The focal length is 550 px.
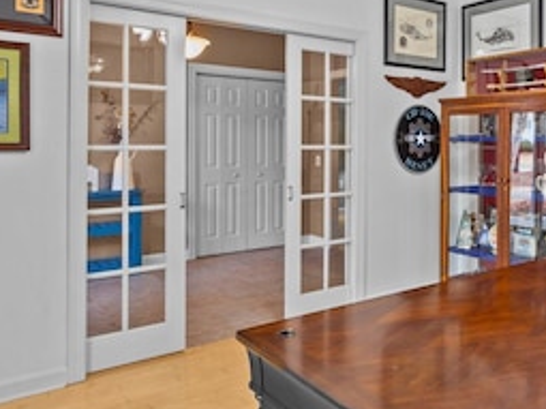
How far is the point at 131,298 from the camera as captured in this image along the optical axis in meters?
3.36

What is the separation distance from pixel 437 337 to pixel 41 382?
2328 millimetres

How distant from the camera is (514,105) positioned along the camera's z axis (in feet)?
11.2

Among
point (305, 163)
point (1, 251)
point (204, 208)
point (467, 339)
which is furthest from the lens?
point (204, 208)

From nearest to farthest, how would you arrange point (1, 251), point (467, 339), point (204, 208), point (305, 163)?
point (467, 339), point (1, 251), point (305, 163), point (204, 208)

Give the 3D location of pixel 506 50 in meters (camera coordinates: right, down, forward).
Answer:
(1.79, -1.18, 3.87)

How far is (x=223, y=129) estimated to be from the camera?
6.29 m

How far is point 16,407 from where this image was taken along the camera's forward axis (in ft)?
9.61

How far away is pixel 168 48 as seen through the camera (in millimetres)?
3283

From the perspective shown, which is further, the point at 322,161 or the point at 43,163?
the point at 322,161

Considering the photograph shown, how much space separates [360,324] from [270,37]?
5.26m

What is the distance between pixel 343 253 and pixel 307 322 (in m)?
2.58

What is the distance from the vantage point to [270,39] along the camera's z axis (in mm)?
6277

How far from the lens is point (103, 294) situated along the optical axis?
129 inches

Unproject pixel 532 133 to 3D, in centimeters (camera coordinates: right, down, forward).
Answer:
(175, -48, 343)

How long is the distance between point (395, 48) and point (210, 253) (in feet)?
10.7

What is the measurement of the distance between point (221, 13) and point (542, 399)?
9.38 feet

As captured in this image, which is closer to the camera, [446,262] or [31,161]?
[31,161]

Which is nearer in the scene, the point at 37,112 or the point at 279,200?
the point at 37,112

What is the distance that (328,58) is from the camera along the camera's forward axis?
3856mm

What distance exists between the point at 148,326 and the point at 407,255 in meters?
1.95

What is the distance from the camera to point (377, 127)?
13.1 ft

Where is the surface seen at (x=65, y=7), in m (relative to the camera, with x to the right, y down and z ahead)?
(-1.00, -1.00, 2.92)
